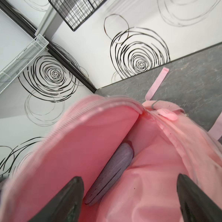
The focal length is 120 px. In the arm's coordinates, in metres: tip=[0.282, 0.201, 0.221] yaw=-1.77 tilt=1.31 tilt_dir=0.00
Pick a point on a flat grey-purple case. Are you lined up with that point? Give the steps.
Flat grey-purple case: at (111, 173)
Going straight down, the gripper lands at: (202, 214)
Offset right in the image ≈ -0.129 m
Offset up in the image ≈ 0.064 m
Image right, in the arm's axes = (cos(yaw), sin(yaw)) = (cos(-1.77), sin(-1.77)) = (-0.198, -0.980)
Image up, in the arm's axes = (-sin(yaw), cos(yaw)) = (0.980, -0.198)
Move = offset right × image right + offset up × image up = -0.129 × (-0.198, -0.980) + 0.064 × (0.980, -0.198) = (0.088, 0.114) m
New position = tip + move = (0.282, 0.201) + (0.088, 0.114) = (0.370, 0.315) m
Length of the move = √(0.088² + 0.114²) = 0.144 m
Lined up (within 0.02 m)? 0.144 ≥ 0.02, so no
